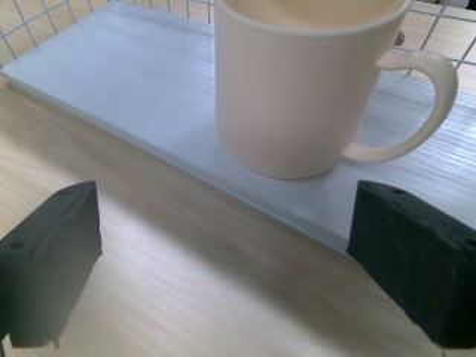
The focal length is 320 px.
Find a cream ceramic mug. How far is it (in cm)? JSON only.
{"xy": [304, 52], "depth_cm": 12.3}
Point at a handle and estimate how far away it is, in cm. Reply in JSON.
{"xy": [424, 61], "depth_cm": 12.0}
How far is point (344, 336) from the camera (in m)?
0.151
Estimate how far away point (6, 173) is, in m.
0.234
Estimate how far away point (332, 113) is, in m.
0.146
